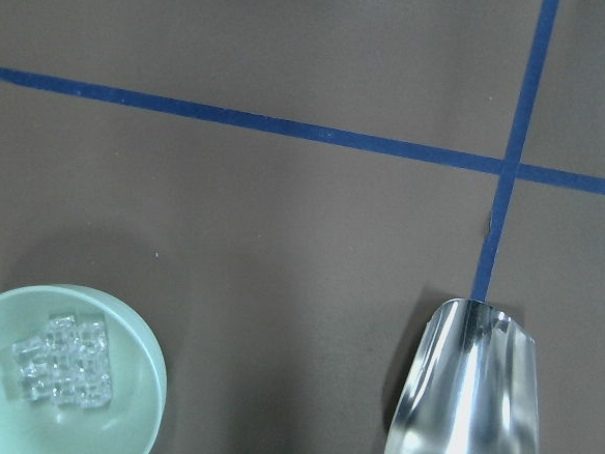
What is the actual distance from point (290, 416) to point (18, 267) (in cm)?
21.9

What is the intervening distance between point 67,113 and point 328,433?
28.4 centimetres

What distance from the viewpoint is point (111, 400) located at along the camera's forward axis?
13.47 inches

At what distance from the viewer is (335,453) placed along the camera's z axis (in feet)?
1.123

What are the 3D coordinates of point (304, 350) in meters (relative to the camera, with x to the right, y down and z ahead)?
(0.001, 0.086, 0.334)

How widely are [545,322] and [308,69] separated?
0.230 metres

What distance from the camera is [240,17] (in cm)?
30.6

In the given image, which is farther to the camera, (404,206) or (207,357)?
(207,357)

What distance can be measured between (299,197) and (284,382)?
131mm

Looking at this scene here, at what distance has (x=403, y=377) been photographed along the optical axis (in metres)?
0.331

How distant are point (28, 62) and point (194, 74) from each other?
0.369ft

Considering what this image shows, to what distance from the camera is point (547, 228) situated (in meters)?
0.310

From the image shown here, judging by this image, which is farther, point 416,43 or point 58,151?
point 58,151

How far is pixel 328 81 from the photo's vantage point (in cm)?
30.7

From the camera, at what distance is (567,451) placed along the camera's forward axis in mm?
331

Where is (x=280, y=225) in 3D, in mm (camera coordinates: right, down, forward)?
(-15, -1, 323)

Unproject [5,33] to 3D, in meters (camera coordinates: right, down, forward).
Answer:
(-0.197, -0.128, 0.318)

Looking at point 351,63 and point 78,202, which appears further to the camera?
point 78,202

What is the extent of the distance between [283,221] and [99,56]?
16.2 centimetres

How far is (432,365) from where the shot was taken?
12.21 inches

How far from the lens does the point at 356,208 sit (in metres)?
0.318
